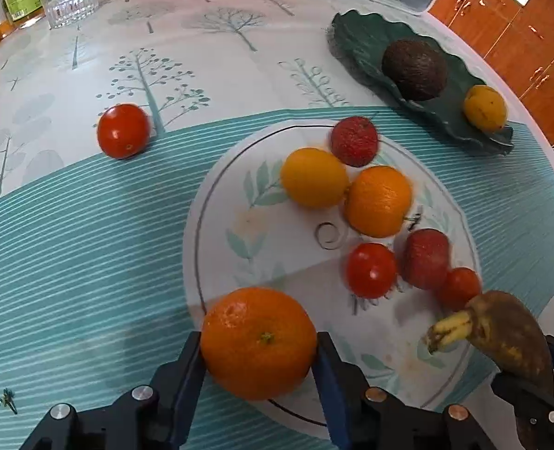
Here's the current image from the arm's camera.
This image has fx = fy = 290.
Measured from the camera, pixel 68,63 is 7.6 in away.
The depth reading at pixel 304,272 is 5.8 in.
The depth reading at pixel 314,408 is 4.6 in.
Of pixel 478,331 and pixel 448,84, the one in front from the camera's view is pixel 478,331.
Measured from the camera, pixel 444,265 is 5.4 in away.
